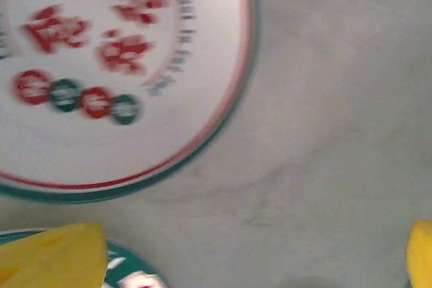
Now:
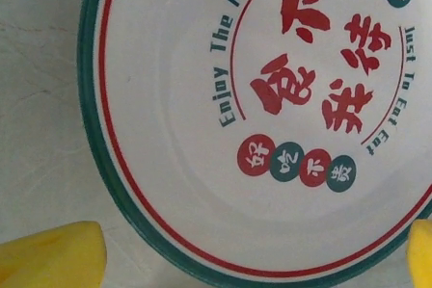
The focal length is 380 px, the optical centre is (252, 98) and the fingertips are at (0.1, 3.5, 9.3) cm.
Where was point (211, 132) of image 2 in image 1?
out of view
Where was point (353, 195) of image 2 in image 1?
[138, 127]
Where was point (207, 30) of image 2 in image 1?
out of view
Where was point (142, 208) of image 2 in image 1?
out of view
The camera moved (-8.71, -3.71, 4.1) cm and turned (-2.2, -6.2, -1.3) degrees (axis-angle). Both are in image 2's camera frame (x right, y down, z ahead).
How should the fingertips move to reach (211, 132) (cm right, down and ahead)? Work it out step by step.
Match in image 1: out of view, so can't triangulate
Depth by eye ≈ 14.1 cm
Right of the camera = (x − centre x) × depth / focal length = (211 − 252) × 14.1 / 380 = -1.5 cm
Down from the camera = (y − centre y) × depth / focal length = (132 − 98) × 14.1 / 380 = 1.3 cm
From the fingertips = (right, down, depth) − fingertips = (-1.5, 1.3, 14.1) − (0.1, 3.5, 9.3) = (-1.6, -2.2, 4.8) cm
Between the fingers? no
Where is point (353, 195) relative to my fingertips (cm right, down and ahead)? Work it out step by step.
Match in image 1: (138, 127)
Lens distortion: small
Corrected for the turn = (138, 127) rotated by (2.2, 6.2, 1.3) degrees = (181, 110)
Shift in x = 181 − 353 = -172 px
Pixels from centre = 181 − 252 = -71 px
Depth = (focal length × move right − pixels from centre × move ahead) / shift = (380 × (-8.71) − (-71) × 4.1) / (-172) = (-3309.8 − (-291.1)) / (-172) = -3018.7 / (-172) = 17.6 cm
Right of the camera = (x − centre x) × depth / focal length = (353 − 252) × 17.6 / 380 = 4.7 cm
Down from the camera = (y − centre y) × depth / focal length = (195 − 98) × 17.6 / 380 = 4.5 cm
From the fingertips = (right, down, depth) − fingertips = (4.7, 4.5, 17.6) − (0.1, 3.5, 9.3) = (4.6, 1.0, 8.3) cm
Between the fingers? no
